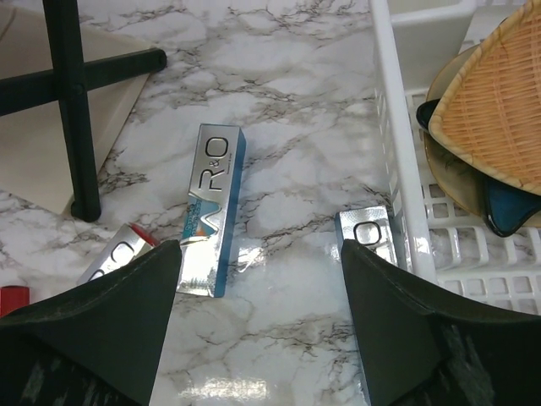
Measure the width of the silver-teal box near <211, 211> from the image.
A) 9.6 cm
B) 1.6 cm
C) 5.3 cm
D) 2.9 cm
C) 5.3 cm

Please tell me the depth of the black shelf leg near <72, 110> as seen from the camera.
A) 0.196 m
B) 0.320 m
B) 0.320 m

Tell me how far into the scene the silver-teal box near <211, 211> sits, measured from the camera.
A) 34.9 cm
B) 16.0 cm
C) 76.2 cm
A) 34.9 cm

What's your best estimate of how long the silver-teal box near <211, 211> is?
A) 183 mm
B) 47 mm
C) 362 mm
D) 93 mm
A) 183 mm

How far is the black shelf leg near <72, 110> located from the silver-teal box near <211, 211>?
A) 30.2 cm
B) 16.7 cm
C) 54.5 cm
B) 16.7 cm

